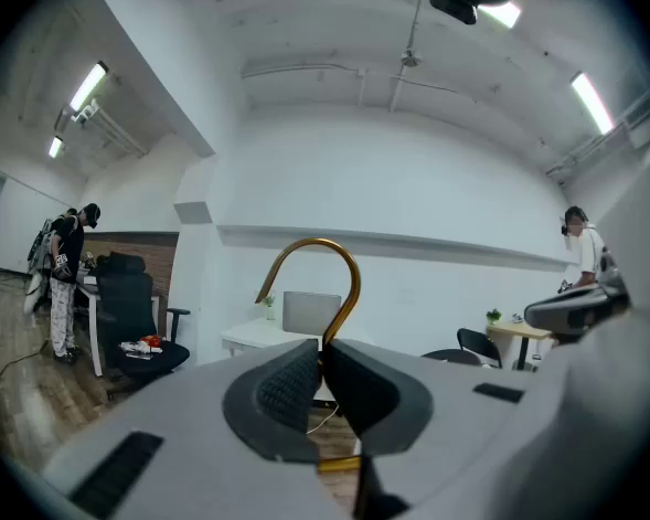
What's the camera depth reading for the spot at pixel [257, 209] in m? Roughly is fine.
1.3 meters
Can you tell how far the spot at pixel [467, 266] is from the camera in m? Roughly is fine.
1.3 meters
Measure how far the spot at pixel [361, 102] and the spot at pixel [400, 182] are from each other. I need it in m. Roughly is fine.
1.1 meters
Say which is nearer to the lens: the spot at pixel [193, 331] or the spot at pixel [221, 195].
the spot at pixel [193, 331]
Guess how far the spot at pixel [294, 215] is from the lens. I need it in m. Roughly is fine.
1.3 meters
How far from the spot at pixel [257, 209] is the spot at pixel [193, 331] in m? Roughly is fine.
1.2 meters
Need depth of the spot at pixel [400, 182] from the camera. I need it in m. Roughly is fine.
1.3 meters
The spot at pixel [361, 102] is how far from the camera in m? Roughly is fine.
1.4 meters
